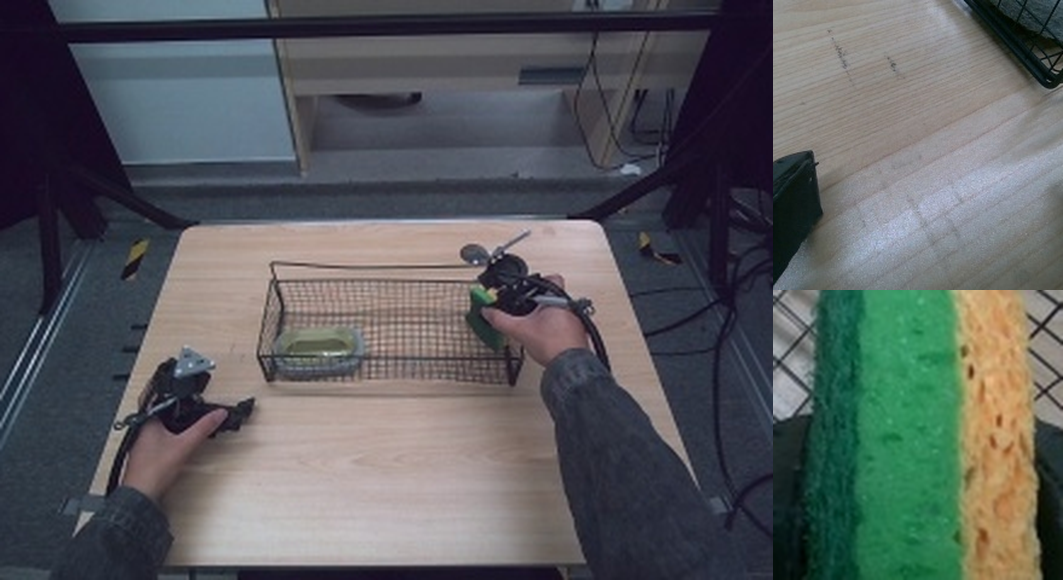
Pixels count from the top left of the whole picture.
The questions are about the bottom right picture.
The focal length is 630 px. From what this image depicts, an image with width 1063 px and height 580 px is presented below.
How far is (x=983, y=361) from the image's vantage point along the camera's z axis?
0.079 meters

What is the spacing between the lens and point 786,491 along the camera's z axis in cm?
8.1

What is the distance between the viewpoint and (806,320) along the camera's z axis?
181mm

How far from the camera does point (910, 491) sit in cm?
7.3

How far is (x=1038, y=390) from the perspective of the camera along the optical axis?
19.1cm

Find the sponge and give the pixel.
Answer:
(916, 514)

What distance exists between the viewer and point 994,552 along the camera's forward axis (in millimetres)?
73

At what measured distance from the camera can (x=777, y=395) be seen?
176 mm
